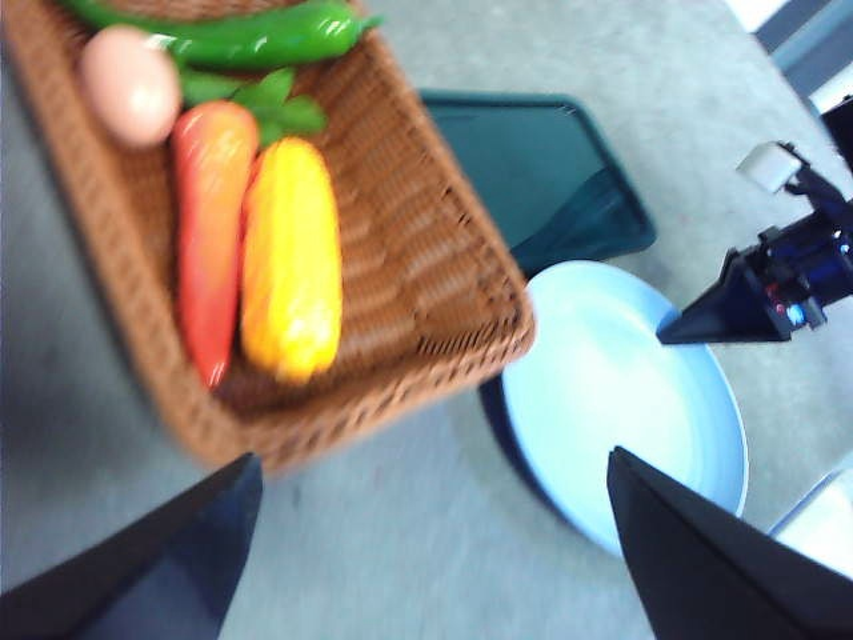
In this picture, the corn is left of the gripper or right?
left

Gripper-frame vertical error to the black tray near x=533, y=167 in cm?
1.4 cm up

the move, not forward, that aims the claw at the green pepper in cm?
10.7 cm left, 10.3 cm up

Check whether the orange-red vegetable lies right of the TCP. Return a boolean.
false

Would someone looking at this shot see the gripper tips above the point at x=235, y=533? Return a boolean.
true

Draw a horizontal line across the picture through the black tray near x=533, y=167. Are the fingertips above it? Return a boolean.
false

